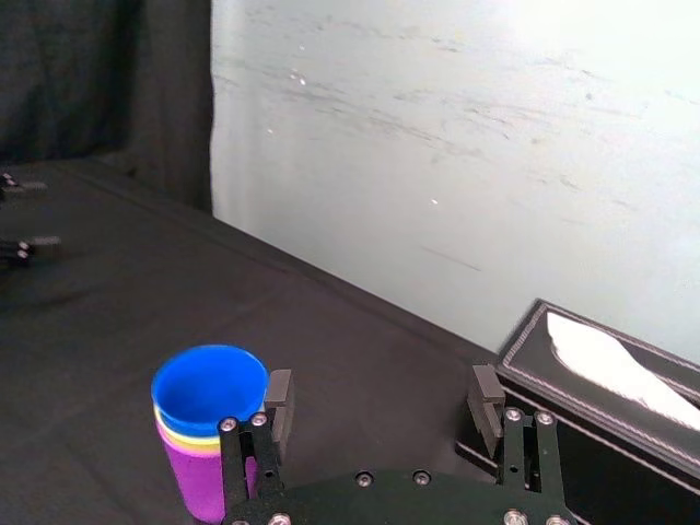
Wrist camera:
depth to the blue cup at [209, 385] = 274 mm.
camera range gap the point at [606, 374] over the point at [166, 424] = 71 mm.
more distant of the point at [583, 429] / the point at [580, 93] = The point at [580, 93].
